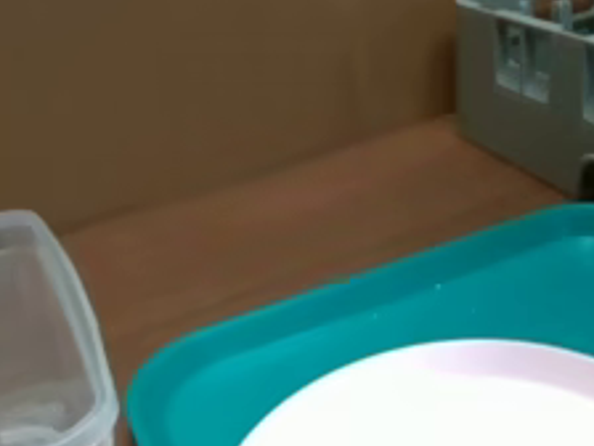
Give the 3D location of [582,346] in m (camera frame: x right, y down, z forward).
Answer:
(0.135, 0.058, 0.397)

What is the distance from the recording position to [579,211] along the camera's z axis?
1.606 feet

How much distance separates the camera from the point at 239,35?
2.017 ft

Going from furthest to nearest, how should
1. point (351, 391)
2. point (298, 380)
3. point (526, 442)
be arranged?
1. point (298, 380)
2. point (351, 391)
3. point (526, 442)

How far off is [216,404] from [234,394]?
11 mm

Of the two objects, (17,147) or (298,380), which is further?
(17,147)

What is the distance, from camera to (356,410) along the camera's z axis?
366 millimetres

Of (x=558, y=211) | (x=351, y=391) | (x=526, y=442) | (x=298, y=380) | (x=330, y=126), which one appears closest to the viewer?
(x=526, y=442)

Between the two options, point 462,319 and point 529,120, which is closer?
point 462,319

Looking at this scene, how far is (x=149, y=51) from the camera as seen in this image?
596 mm

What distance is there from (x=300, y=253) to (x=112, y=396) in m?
0.291

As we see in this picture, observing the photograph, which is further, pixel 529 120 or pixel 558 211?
pixel 529 120

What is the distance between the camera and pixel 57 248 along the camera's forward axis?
0.341 m

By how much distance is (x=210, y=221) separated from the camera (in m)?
0.592

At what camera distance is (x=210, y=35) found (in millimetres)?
607

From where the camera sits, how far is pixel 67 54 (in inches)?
22.73

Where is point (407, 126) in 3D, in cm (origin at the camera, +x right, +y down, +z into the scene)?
(8.9, -7.7, 69.0)

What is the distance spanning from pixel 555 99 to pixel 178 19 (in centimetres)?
25.6

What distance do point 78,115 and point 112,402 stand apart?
381 mm

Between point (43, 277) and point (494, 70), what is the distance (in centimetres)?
36.5

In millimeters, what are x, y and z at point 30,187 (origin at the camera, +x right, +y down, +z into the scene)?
(-180, -24, 599)

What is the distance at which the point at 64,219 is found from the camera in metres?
0.616

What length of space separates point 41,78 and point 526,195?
32.5 cm
